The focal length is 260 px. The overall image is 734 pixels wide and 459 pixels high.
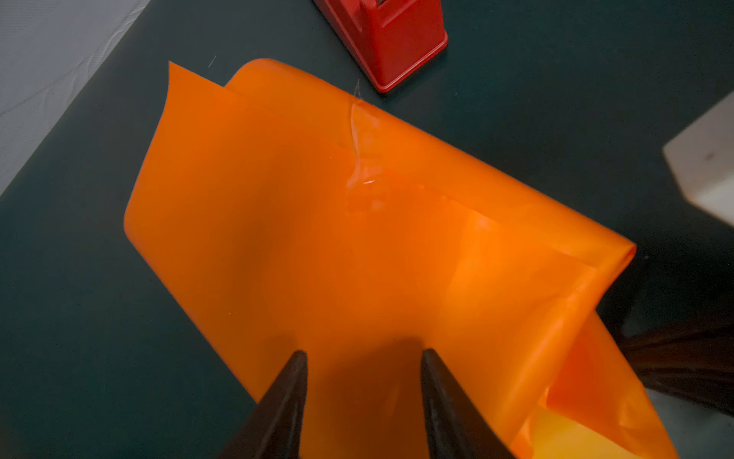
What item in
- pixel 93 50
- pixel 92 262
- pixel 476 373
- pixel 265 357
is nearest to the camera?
pixel 476 373

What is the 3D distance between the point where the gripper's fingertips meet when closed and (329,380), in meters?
0.02

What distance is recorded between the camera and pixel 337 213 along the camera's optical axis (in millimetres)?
112

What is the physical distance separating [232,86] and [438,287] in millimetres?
150

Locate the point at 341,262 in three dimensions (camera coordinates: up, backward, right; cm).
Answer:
(-1.5, -10.8, -0.9)

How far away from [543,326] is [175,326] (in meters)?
0.27

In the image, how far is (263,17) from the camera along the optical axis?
9.77 inches

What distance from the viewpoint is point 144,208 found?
15.8cm

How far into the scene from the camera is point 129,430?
21.9 centimetres

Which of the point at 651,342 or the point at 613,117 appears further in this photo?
the point at 613,117

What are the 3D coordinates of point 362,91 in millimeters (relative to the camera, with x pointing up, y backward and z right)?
(99, -206, -2)

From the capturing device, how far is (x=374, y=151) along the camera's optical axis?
0.11 m

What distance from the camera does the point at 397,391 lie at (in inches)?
3.77

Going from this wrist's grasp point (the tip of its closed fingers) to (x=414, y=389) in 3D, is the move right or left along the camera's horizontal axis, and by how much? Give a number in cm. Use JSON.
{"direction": "right", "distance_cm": 1.9}

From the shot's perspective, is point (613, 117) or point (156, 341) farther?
point (156, 341)

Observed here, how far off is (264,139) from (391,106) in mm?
105

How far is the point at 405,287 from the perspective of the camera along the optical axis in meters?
0.10

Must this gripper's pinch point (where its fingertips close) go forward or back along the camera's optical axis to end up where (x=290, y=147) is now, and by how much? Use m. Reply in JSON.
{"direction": "forward", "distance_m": 0.032}

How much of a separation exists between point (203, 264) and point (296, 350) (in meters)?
0.07

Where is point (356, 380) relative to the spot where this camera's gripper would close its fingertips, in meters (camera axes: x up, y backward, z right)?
(-0.007, -0.006, -0.002)

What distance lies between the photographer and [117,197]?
0.27 m

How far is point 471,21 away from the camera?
0.19m

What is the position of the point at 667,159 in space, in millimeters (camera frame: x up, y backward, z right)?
(34, -145, 172)

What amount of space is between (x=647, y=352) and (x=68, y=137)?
0.55m

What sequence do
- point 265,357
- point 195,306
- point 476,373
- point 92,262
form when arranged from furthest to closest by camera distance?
point 92,262
point 195,306
point 265,357
point 476,373

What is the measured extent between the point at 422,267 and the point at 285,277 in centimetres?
6.0
